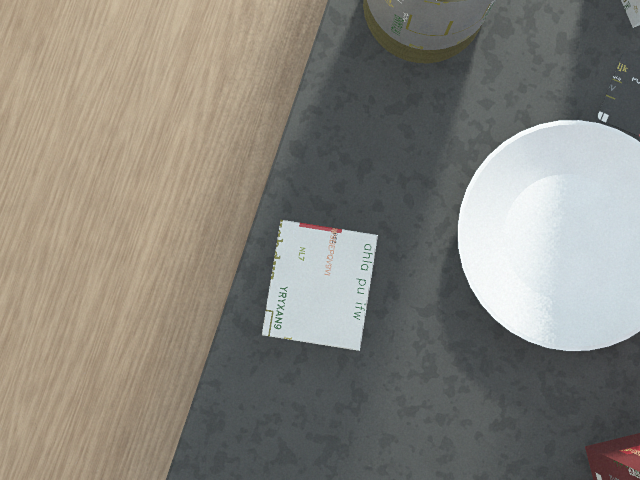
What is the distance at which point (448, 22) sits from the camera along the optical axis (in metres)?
0.699

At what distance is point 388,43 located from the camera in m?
0.789

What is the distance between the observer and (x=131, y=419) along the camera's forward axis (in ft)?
5.265

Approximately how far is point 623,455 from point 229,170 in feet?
3.271

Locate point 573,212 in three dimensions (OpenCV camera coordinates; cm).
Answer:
(17.9, -1.9, 79.7)

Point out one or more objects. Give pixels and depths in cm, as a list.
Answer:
- box (320, 285): 76.7 cm

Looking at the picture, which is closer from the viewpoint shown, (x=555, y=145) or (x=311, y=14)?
(x=555, y=145)

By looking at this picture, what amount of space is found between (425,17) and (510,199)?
0.165 meters

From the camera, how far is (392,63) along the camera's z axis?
2.652 ft

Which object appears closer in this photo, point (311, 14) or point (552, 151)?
point (552, 151)

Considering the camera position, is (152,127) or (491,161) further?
(152,127)

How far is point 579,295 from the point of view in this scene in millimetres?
793

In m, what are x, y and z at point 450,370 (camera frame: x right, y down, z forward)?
(0.091, 0.091, 0.793)

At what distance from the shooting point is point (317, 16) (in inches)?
64.88

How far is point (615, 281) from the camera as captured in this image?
0.793 metres

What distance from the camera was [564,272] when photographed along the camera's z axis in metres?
0.794

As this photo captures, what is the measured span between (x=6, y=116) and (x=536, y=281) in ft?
3.471

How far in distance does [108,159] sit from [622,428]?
1018 mm
